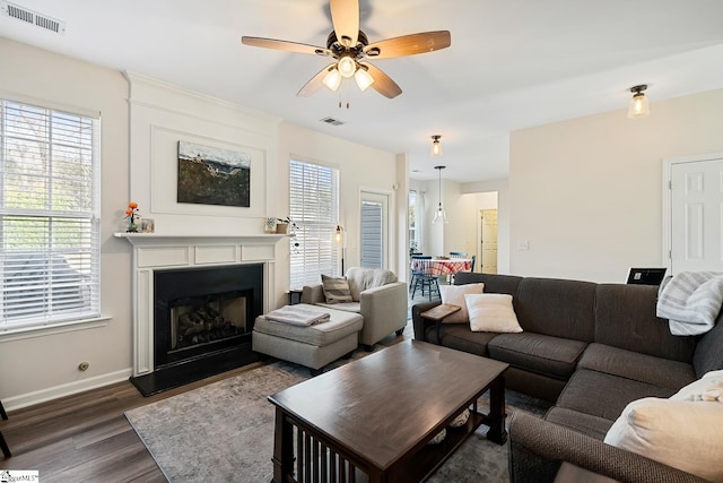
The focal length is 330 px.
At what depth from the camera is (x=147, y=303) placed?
10.1ft

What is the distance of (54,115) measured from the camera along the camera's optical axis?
267 cm

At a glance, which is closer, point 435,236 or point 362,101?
point 362,101

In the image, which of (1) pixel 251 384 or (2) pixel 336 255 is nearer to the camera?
(1) pixel 251 384

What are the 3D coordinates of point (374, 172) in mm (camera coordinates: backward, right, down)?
(-5578, 217, -1150)

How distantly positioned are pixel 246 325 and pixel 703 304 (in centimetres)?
393

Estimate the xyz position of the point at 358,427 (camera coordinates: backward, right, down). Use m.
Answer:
(-1.45, -0.01, 0.81)

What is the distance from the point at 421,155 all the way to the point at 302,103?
3.01m

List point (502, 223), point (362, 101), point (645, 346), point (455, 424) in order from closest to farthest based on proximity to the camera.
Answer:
point (455, 424) < point (645, 346) < point (362, 101) < point (502, 223)

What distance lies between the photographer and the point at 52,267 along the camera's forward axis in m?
2.68

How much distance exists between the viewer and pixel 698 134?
338cm

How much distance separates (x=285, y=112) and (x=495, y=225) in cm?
797

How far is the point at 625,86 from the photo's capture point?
3.21m

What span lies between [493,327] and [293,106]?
306 cm

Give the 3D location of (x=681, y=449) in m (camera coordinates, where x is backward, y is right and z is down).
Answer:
(-0.91, 0.87, 0.56)

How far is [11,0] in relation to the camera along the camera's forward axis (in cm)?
205

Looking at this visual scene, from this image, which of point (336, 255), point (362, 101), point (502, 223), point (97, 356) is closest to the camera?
point (97, 356)

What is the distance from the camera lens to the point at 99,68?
2.87 m

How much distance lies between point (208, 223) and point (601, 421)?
11.6ft

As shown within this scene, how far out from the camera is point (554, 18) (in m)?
2.19

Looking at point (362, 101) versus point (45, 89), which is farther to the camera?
point (362, 101)

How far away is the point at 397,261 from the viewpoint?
19.3 ft

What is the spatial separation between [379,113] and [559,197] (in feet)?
8.16
